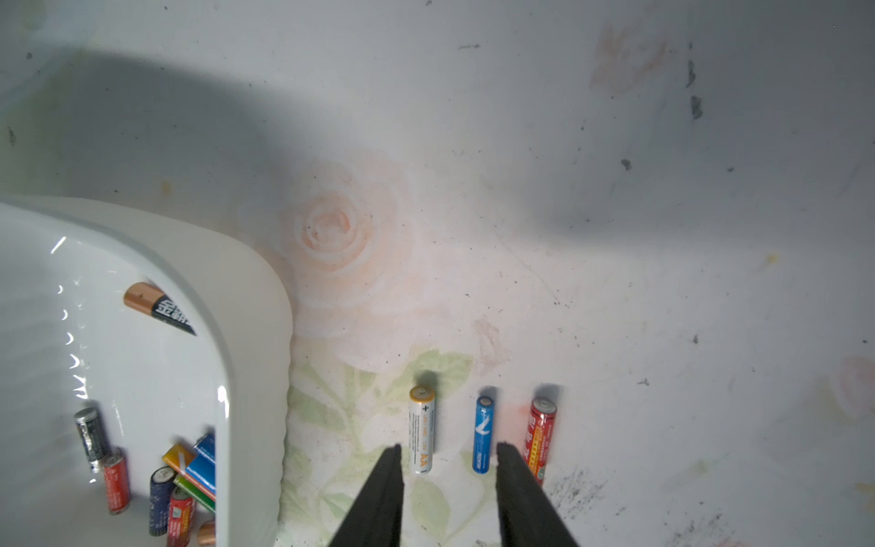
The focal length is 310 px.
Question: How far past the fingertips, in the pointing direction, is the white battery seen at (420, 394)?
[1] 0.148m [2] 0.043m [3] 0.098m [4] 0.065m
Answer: 4

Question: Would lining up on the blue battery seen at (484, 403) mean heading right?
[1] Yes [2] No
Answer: 1

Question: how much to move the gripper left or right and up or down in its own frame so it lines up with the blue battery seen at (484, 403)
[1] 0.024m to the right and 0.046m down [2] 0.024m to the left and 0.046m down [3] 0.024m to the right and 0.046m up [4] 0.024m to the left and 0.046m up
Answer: 1

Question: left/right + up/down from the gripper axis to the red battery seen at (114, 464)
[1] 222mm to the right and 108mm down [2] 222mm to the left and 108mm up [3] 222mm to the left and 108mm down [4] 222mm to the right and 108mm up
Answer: 3

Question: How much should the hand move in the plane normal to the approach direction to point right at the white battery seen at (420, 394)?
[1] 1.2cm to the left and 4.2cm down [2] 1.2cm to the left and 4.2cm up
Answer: 1

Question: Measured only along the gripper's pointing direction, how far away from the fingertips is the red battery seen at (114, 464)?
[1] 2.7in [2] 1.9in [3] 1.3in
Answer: 1

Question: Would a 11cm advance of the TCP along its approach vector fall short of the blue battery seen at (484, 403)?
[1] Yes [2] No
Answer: 2

